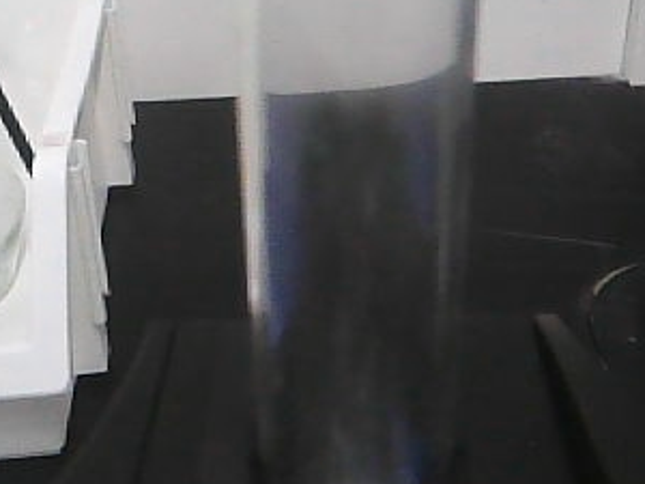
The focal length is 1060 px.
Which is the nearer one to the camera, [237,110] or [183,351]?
[183,351]

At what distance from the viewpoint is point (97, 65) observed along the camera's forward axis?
46.0 cm

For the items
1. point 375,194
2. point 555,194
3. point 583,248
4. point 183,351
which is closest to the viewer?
point 375,194

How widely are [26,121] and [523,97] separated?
0.282 meters

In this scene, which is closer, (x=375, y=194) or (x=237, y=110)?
(x=375, y=194)

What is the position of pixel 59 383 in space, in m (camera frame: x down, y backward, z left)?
(0.046, -0.361, 0.086)

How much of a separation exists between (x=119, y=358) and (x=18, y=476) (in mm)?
64

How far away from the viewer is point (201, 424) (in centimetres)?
9.5

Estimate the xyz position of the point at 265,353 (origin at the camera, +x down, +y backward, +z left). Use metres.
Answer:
(0.009, -0.092, 0.005)

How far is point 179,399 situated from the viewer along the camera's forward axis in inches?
3.87

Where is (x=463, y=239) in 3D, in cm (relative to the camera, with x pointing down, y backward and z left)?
(-0.1, -51.3, -6.7)

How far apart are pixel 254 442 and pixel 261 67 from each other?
0.105ft

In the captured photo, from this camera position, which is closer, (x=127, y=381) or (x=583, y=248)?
(x=127, y=381)

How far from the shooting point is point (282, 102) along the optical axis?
82mm

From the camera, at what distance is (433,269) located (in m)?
0.088

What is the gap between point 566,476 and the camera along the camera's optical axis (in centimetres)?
8.9

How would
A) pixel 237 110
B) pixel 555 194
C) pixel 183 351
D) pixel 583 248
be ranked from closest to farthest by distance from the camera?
1. pixel 183 351
2. pixel 583 248
3. pixel 555 194
4. pixel 237 110

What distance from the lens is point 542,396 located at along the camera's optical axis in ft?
0.318

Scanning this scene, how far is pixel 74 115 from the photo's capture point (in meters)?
0.393

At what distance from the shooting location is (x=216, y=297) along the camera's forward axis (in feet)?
1.579
